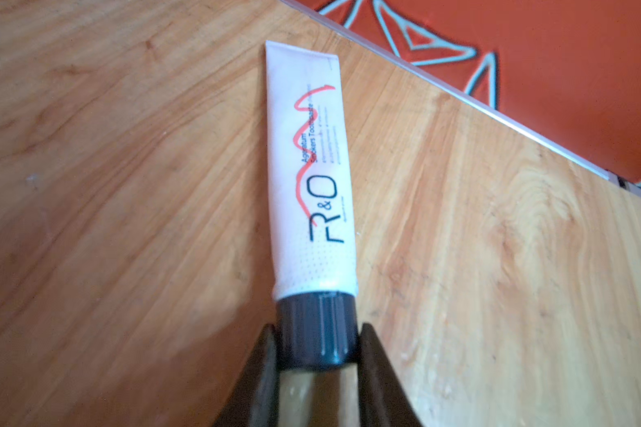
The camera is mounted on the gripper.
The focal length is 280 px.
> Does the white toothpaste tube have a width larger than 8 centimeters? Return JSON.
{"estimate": false}
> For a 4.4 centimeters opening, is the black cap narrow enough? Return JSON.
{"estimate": true}
